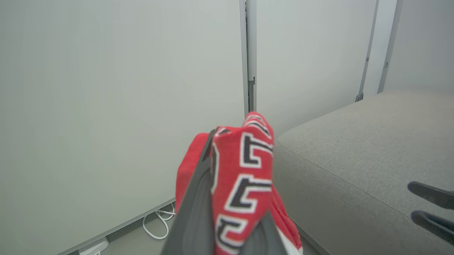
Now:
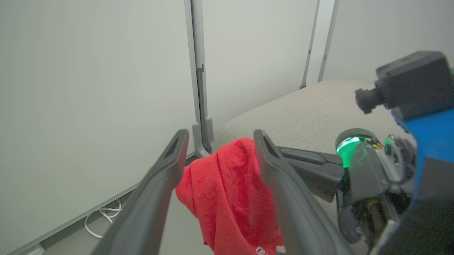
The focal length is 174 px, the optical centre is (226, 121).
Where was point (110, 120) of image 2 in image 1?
[172, 130]
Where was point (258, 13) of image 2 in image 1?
[311, 23]
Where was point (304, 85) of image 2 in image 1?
[361, 96]
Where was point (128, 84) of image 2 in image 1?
[189, 98]
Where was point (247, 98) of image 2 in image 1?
[297, 110]
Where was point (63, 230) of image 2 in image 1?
[124, 227]
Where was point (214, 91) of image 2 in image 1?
[264, 103]
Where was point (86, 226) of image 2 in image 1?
[143, 225]
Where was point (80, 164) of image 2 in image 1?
[145, 168]
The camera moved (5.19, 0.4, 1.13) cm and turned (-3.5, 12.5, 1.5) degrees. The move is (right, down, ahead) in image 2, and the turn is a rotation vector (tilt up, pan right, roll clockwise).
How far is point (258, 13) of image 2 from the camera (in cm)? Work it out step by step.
Match in image 1: (311, 23)
Lens distortion: small
Corrected for the turn = (311, 23) rotated by (3.5, -12.5, -1.5) degrees = (267, 15)
Shift in x = 267 - 258 = 9 px, too small to triangulate
Depth by eye ~ 85.0 cm
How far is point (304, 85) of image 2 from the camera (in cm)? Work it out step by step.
Match in image 1: (361, 96)
Lens distortion: small
Corrected for the turn = (361, 96) rotated by (3.5, -12.5, -1.5) degrees = (309, 86)
Shift in x = 309 - 304 = 5 px, too small to triangulate
Depth by eye ~ 143.9 cm
